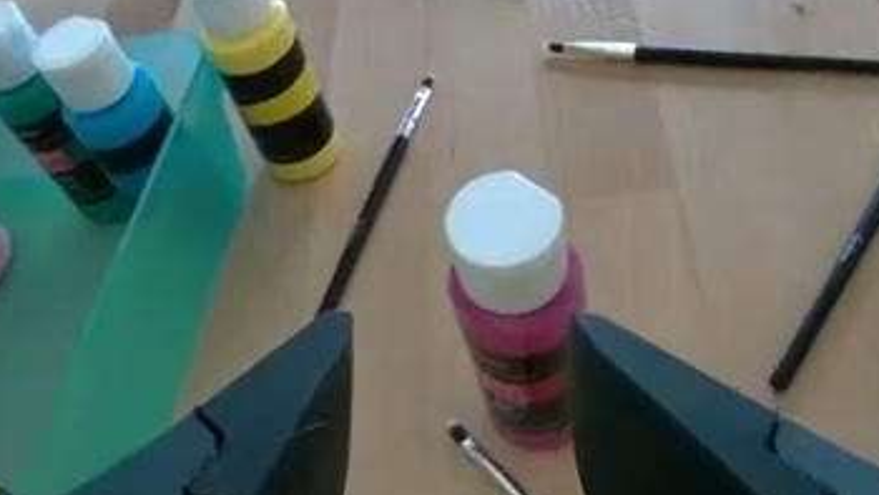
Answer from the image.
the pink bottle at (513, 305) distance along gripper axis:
7.3 centimetres
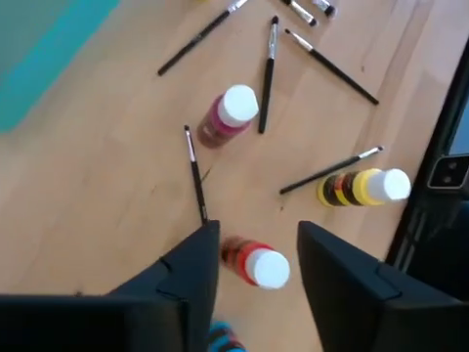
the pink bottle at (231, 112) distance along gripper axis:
13.3 centimetres
